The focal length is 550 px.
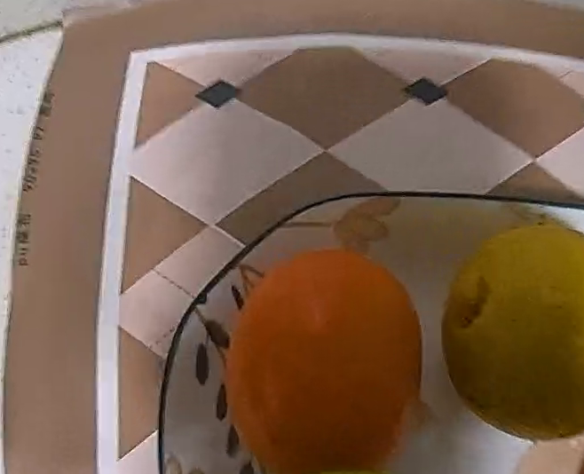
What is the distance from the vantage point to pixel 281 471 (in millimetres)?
124

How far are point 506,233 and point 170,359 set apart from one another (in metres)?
0.10

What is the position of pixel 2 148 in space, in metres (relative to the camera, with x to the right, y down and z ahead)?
(-0.132, -0.048, 0.226)

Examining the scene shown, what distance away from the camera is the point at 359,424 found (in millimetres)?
121

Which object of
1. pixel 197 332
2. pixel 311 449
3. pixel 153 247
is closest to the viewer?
pixel 311 449

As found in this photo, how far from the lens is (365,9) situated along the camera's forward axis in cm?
23.6

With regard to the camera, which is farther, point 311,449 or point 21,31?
point 21,31

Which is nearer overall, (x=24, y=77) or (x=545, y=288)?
(x=545, y=288)

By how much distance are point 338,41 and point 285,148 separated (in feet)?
0.20

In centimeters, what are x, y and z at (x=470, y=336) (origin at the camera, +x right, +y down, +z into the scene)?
(4.6, 2.5, 13.4)

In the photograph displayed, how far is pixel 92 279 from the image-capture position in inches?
7.89

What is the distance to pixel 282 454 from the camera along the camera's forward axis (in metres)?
0.12

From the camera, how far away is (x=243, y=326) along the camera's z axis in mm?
131

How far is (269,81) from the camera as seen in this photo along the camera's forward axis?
8.86 inches

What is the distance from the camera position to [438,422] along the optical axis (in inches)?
6.66

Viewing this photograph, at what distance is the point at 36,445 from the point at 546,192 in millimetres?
223

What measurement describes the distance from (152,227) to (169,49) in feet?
0.29

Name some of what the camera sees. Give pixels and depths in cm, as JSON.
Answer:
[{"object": "yellow fruit", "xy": [544, 332], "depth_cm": 12.1}]
